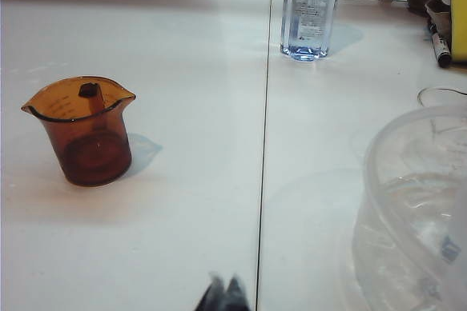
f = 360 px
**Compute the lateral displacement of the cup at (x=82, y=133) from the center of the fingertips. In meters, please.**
0.111 m to the left.

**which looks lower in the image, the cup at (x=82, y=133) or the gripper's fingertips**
The gripper's fingertips.

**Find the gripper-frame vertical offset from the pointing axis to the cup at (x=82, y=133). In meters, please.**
0.038 m down.

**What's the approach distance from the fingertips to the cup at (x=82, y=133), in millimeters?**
144 mm.

